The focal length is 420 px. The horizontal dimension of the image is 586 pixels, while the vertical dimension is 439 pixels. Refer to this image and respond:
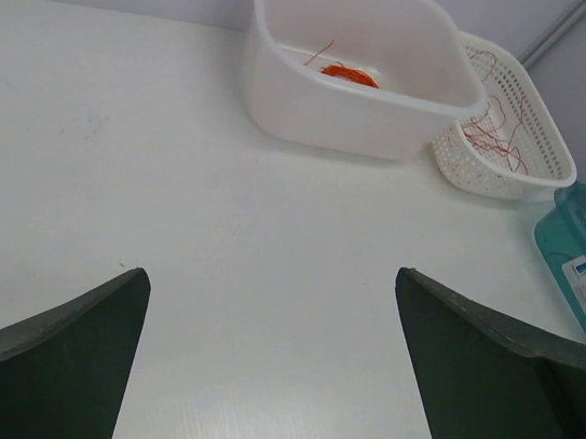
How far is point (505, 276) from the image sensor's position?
64.8 centimetres

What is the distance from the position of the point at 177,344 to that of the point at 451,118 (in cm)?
44.1

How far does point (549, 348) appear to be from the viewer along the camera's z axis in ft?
0.259

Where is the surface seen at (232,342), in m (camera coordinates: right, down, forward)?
(-0.065, 0.131, 0.447)

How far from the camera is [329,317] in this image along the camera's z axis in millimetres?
504

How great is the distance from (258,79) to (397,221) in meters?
0.280

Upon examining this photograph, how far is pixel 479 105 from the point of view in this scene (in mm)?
592

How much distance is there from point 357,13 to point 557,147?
41.6 centimetres

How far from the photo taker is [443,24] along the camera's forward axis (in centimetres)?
70.0

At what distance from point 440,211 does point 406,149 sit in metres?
0.112

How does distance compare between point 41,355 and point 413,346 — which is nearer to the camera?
point 41,355

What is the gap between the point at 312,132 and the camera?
596mm

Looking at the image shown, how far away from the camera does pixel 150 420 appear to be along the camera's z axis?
1.254 feet

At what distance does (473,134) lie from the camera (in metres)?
0.798

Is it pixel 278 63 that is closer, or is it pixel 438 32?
pixel 278 63

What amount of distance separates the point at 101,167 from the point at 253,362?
0.944ft

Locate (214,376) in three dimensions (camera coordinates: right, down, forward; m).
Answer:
(-0.080, 0.160, 0.422)

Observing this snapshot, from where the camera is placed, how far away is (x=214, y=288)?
46.9 cm

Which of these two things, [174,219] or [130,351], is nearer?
[130,351]

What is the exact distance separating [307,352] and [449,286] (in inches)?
9.64

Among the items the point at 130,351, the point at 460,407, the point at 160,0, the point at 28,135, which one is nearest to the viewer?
the point at 460,407

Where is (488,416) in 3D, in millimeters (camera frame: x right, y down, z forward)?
(40, 41, 87)

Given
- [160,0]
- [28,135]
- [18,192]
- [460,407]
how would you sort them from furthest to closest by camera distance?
[160,0]
[28,135]
[18,192]
[460,407]
